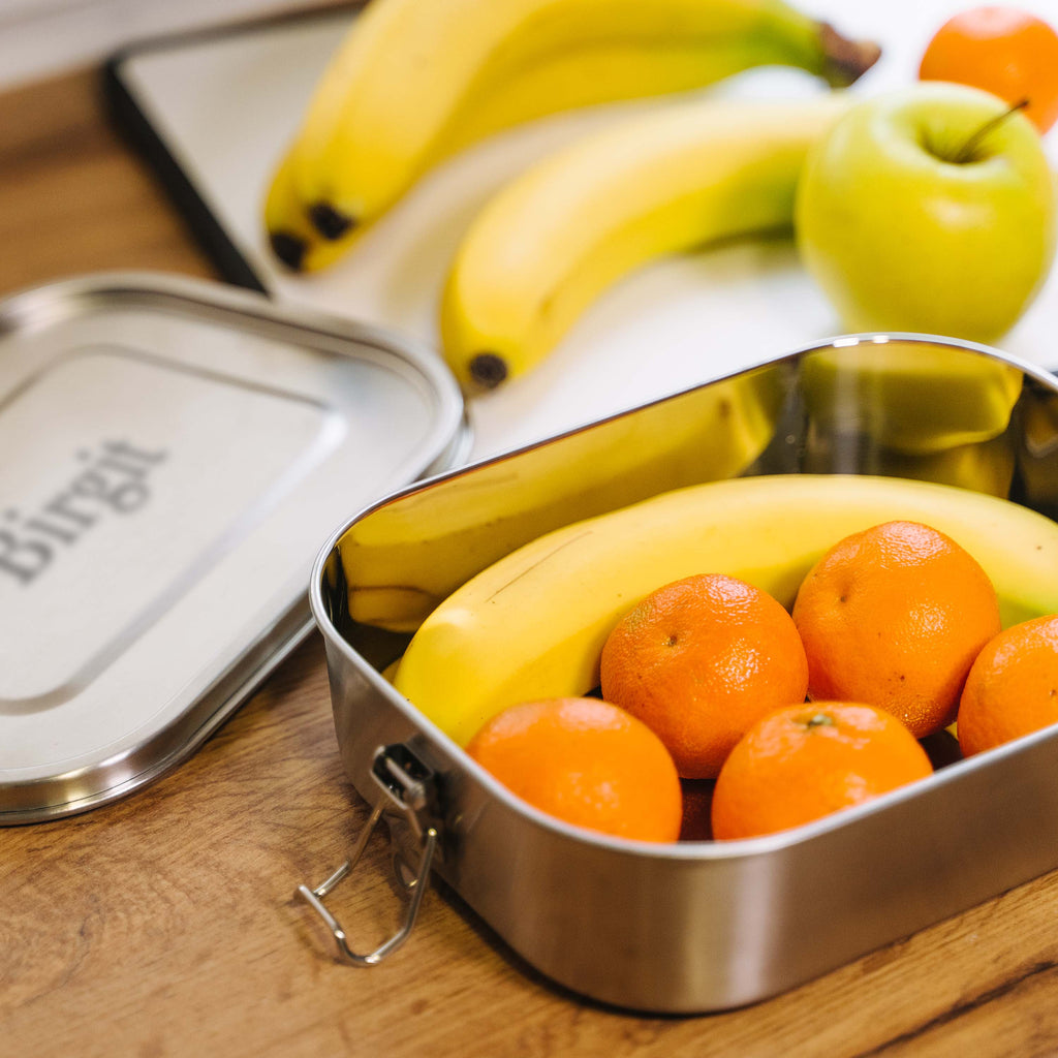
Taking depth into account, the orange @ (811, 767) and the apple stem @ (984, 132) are 10 inches apart.
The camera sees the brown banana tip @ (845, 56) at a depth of 28 inches.
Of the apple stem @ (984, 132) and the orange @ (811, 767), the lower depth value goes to the orange.
